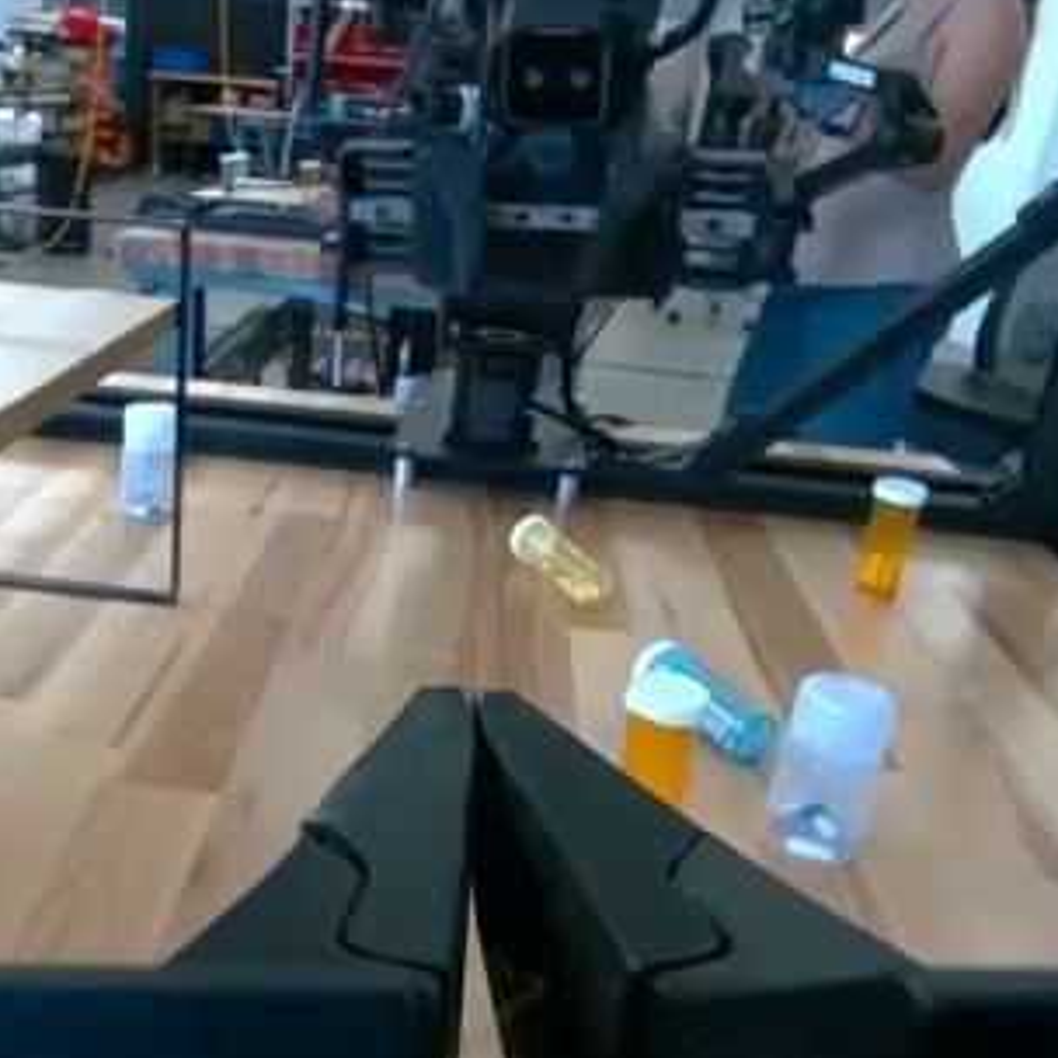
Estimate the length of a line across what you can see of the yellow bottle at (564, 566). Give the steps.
Real span ~ 6.5 cm
Edges: (517, 526), (604, 601)
Span in the image = sqrt((604 - 517)**2 + (601 - 526)**2) = 115 px
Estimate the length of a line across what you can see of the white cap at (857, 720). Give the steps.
Real span ~ 3.3 cm
Edges: (793, 710), (896, 727)
Span in the image = sqrt((896 - 793)**2 + (727 - 710)**2) = 104 px
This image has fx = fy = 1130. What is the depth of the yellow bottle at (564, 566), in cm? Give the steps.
Depth = focal length * real span / span in the image = 1130 * 6.5 / 115 = 63.9 cm
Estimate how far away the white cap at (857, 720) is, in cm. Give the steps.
Depth = focal length * real span / span in the image = 1130 * 3.3 / 104 = 35.9 cm
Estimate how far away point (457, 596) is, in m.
0.583
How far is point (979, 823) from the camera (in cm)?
42.6
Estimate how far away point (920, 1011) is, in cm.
3.6
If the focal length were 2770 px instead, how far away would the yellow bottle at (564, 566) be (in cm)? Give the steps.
Depth = focal length * real span / span in the image = 2770 * 6.5 / 115 = 156.6 cm
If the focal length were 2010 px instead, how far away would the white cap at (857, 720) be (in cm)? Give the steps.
Depth = focal length * real span / span in the image = 2010 * 3.3 / 104 = 63.8 cm
